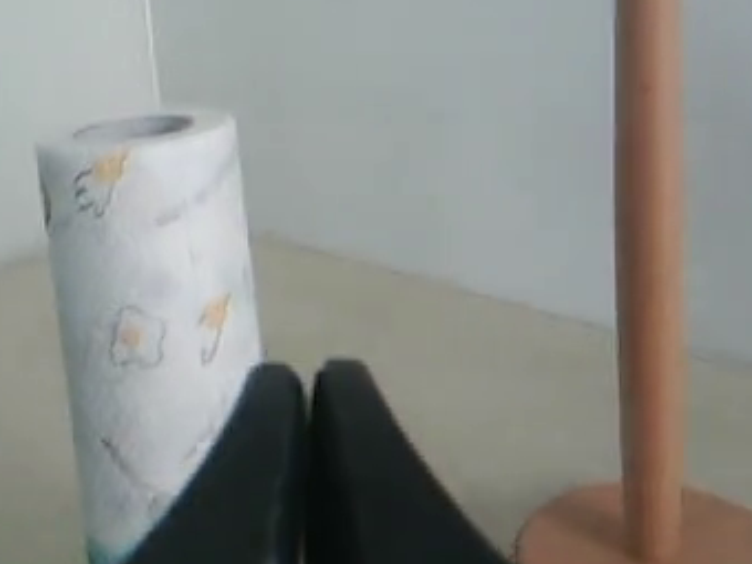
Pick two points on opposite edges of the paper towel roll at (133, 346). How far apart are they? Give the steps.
Physical size ≈ 7.8 cm
Edge pixels: (65, 355), (256, 332)
Size in pixels = sqrt((256 - 65)^2 + (355 - 332)^2) = 192 px
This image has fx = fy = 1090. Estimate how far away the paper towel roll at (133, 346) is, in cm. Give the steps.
Distance from the camera = focal length * physical size / size in pixels = 1090 * 7.8 / 192 = 44.3 cm
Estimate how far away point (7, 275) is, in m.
1.076
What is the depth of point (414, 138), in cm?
91.2
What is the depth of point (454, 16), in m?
0.850
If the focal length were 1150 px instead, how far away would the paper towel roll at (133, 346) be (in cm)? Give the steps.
Distance from the camera = focal length * physical size / size in pixels = 1150 * 7.8 / 192 = 46.7 cm
